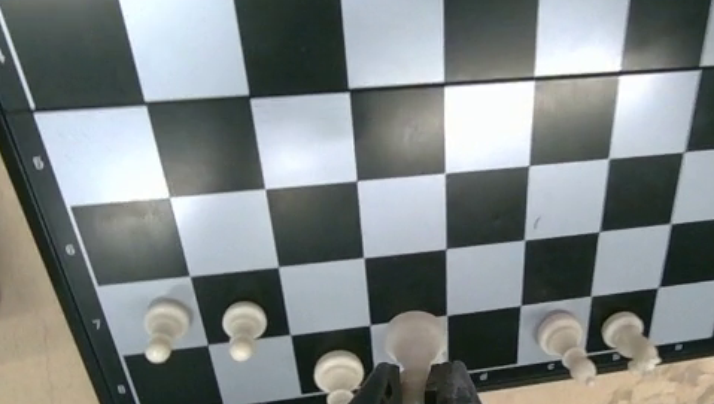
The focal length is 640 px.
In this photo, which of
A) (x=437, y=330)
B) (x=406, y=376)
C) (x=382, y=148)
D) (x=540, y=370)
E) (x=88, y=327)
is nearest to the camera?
(x=406, y=376)

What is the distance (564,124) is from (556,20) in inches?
1.44

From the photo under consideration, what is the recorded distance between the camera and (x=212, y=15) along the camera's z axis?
0.670ft

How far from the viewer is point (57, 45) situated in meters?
0.21

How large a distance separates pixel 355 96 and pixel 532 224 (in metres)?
0.08

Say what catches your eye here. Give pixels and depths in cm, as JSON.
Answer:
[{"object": "board", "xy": [415, 127], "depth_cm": 22.3}]

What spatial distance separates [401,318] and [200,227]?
98 mm

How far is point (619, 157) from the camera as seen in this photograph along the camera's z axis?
0.763 ft

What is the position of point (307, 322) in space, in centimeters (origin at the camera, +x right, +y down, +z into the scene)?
(-1.9, 4.8, 25.4)

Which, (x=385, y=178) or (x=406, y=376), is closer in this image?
(x=406, y=376)

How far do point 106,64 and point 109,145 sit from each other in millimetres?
25

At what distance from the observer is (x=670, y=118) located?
0.745ft

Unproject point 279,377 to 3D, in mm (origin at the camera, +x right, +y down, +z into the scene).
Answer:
(-31, 72, 265)

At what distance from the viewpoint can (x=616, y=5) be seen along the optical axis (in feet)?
0.69

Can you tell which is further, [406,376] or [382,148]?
[382,148]

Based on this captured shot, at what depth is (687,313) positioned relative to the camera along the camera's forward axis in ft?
0.88

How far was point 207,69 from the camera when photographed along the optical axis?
211 millimetres

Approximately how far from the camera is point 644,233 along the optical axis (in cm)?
24.8
